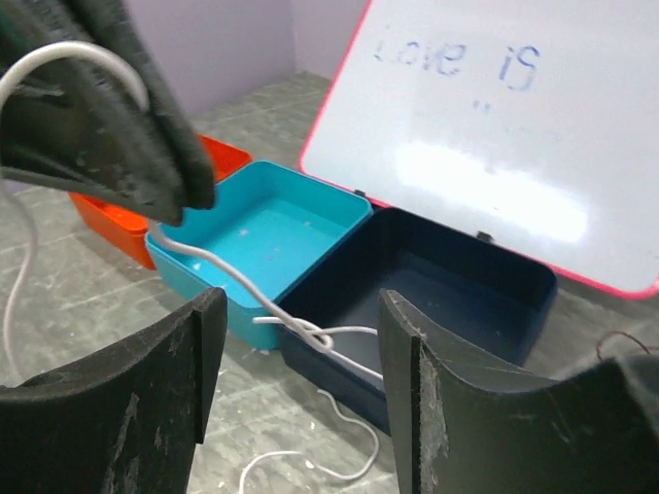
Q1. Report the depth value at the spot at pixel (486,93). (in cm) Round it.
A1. 48 cm

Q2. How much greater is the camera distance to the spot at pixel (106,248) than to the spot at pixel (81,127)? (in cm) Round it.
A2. 45 cm

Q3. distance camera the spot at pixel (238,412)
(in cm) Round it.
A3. 37 cm

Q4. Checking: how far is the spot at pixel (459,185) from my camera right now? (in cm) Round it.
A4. 47 cm

